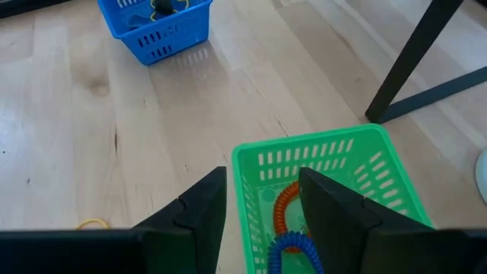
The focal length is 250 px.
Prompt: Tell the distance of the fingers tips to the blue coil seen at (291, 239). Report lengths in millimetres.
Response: Estimated at 89 mm.

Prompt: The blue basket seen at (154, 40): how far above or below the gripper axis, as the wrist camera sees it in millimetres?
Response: 58 mm up.

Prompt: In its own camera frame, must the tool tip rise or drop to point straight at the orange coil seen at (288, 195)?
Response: Down, in the camera frame.

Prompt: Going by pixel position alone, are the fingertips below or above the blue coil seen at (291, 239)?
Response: In the image, the fingertips are above the blue coil seen at (291, 239).

